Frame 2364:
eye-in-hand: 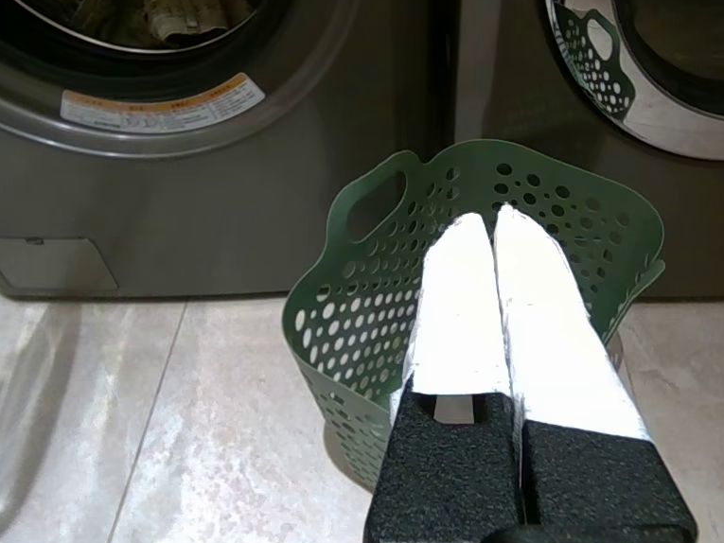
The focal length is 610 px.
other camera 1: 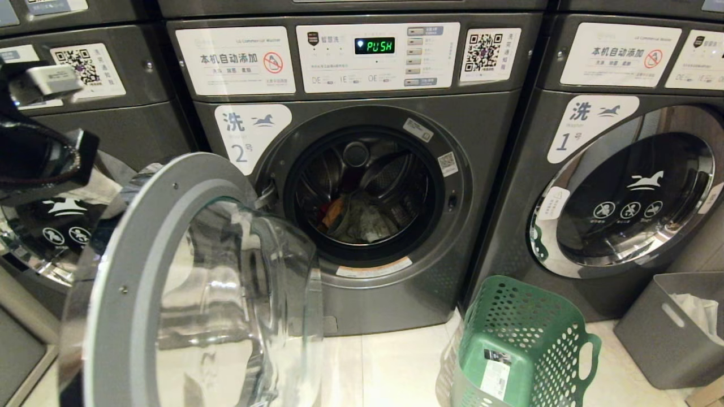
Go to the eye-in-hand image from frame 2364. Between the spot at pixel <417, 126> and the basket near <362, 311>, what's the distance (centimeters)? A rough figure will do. 24
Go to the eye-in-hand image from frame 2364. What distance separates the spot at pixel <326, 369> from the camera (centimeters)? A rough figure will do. 70
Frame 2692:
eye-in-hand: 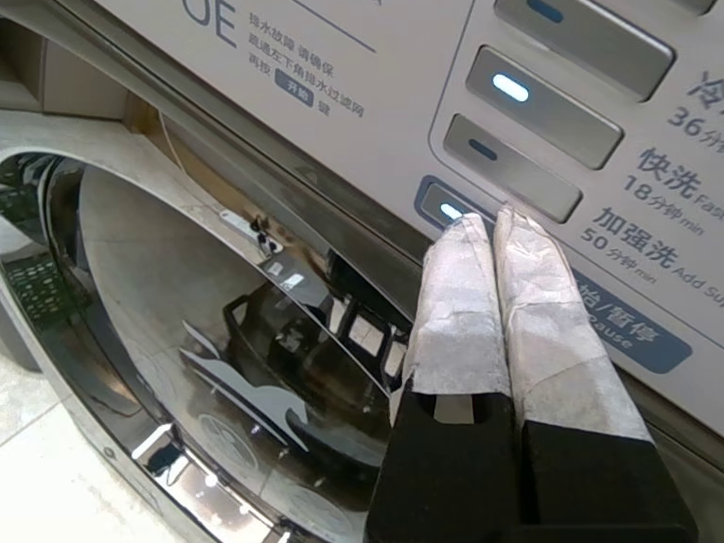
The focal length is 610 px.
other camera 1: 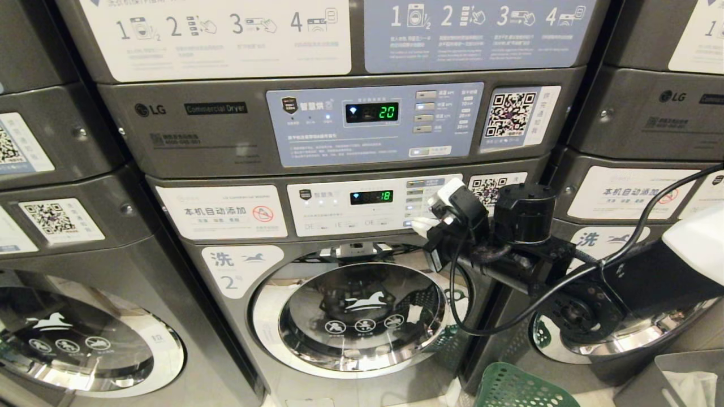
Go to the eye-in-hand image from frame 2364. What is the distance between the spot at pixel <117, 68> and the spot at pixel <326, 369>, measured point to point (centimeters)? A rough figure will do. 44
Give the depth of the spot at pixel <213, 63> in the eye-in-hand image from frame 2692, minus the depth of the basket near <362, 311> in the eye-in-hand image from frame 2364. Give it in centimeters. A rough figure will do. -57
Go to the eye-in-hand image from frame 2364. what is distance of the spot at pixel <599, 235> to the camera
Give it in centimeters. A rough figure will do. 71
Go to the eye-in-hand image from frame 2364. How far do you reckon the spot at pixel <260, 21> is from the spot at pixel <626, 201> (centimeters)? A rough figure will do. 45
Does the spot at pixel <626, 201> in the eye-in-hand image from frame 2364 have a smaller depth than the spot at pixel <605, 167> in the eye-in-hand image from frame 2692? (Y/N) N
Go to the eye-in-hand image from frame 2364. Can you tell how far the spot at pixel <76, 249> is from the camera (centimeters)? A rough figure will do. 91
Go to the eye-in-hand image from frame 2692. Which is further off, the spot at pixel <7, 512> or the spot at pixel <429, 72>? spot at pixel <7, 512>
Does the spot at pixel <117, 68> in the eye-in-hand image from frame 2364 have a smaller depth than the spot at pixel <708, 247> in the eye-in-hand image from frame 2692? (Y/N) N
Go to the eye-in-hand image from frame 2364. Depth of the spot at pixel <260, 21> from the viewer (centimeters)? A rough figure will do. 68
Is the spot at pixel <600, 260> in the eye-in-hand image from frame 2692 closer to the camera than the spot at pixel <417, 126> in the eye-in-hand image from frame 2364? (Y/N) Y
